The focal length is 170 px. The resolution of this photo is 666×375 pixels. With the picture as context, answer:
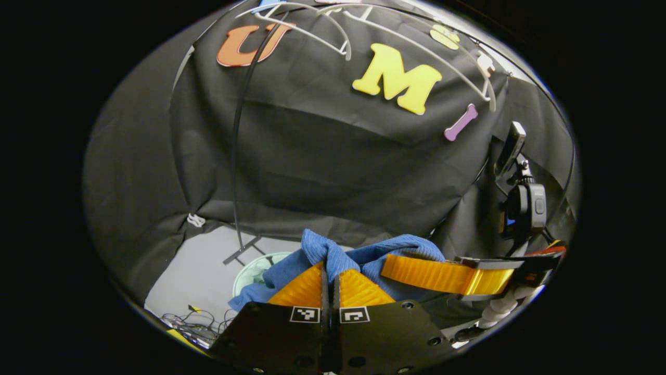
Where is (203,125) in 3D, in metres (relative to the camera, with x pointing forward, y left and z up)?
(0.501, 0.549, 0.312)

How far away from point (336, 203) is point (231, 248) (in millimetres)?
689

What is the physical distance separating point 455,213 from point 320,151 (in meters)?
0.908

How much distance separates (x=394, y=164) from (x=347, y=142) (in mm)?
233

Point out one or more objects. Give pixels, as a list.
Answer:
- blue knitted garment (364, 256)
- pale green laundry hamper (252, 270)

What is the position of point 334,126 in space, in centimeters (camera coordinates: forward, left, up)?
(56.8, -1.2, 26.2)

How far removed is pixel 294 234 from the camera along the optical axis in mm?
960

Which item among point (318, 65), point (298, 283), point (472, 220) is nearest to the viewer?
point (298, 283)

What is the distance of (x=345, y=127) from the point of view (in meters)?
0.572

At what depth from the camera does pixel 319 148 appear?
0.623 m

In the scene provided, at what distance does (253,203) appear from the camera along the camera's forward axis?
0.812 meters

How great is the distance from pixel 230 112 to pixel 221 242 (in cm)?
81.1

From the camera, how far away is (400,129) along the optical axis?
57.5cm

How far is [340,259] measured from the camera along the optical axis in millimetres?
134

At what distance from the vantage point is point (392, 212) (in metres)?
0.864

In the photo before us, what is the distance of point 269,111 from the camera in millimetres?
514

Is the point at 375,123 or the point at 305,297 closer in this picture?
the point at 305,297
